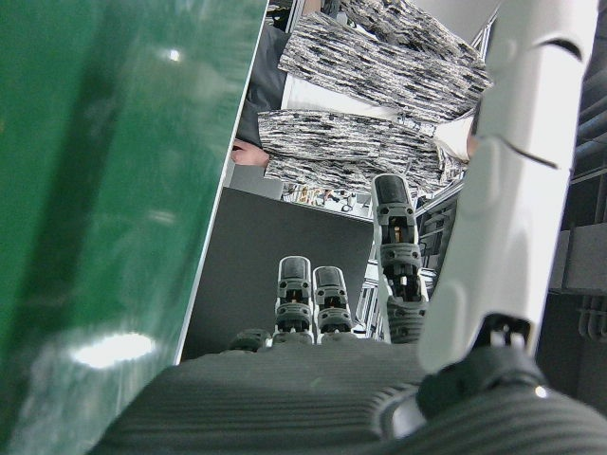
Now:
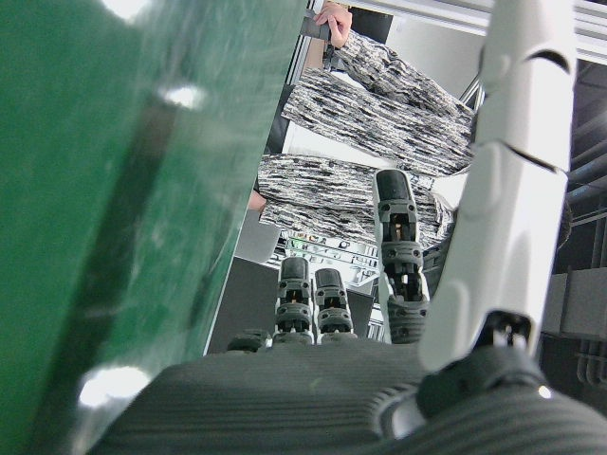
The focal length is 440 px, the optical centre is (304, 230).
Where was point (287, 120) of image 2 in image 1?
[285, 73]
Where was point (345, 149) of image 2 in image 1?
[345, 100]
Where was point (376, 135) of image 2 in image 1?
[375, 82]
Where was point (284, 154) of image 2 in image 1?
[283, 109]
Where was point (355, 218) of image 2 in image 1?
[358, 168]
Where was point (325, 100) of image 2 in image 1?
[322, 48]
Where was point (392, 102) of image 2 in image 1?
[391, 47]
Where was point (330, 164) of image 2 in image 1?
[330, 117]
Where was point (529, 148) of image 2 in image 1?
moved
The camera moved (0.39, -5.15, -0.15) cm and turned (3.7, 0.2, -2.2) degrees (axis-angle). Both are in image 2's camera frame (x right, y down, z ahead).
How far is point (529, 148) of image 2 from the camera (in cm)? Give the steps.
In image 1: it moved, so can't triangulate
Depth by eye ≈ 7.8 cm
